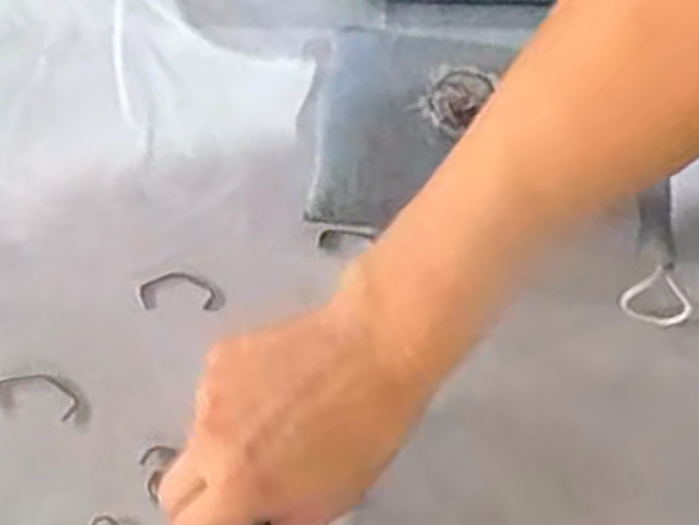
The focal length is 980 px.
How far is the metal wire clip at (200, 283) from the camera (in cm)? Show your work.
Opposite edges: (135, 292), (221, 294)
Real size ≈ 3.9 cm
Apparent size = √((221 - 135)² + (294 - 292)²) = 86 px
Distance from the camera = focal length · real size / apparent size = 980 · 3.9 / 86 = 44.4 cm
